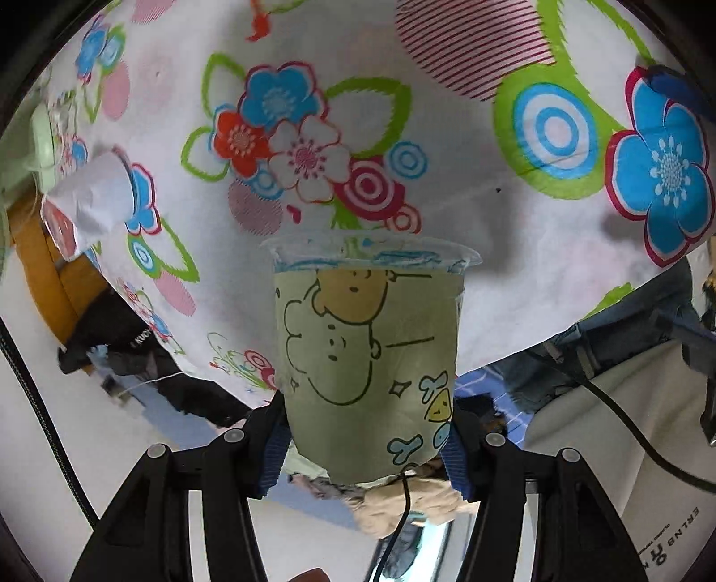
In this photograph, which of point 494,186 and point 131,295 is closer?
point 494,186

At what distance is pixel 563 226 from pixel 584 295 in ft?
0.135

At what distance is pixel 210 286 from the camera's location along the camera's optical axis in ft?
0.637

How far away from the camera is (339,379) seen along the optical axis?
6.5 centimetres

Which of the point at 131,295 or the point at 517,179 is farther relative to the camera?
the point at 131,295

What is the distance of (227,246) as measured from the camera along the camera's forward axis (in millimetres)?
159

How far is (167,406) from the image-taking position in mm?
985

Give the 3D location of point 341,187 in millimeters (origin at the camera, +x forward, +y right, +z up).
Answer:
(114, -9, 56)

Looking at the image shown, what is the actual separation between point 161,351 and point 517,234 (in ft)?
3.313

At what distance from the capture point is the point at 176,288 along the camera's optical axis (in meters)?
0.215

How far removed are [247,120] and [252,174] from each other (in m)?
0.029

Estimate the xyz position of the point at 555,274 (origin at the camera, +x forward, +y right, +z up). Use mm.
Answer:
(106, 92, 18)

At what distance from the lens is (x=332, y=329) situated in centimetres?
6.4

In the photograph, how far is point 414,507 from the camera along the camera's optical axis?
3.221ft

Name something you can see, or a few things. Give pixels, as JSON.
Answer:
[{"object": "crumpled white paper cup", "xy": [90, 202]}]

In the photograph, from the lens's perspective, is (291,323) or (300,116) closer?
(291,323)

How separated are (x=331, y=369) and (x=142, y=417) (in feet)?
4.495

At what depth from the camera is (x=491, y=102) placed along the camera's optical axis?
7.0 cm
